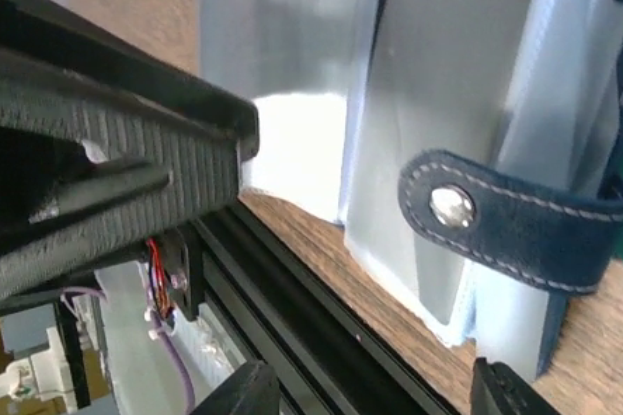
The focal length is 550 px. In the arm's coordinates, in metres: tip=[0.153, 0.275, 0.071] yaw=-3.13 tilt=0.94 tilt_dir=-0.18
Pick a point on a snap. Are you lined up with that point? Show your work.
Snap: pixel (452, 206)
Where the gripper would land, going straight down: (555, 311)
Error right in the image ≈ -0.012 m
Error up in the image ≈ 0.026 m
Image right, in the arm's axes = (cos(yaw), sin(yaw)) = (cos(-3.13), sin(-3.13)) = (-1.000, -0.012)
Image up, in the arm's axes = (-sin(yaw), cos(yaw)) = (0.012, -1.000)
Move = error right * image right + error up * image up = -0.012 * (-1.000, -0.012) + 0.026 * (0.012, -1.000) = (0.012, -0.026) m
Target = tip + move = (0.153, 0.275) + (0.012, -0.026) = (0.165, 0.249) m
Distance to move = sqrt(0.012^2 + (-0.026)^2) = 0.029 m
Lined up (within 0.02 m)? 0.029 >= 0.02, so no
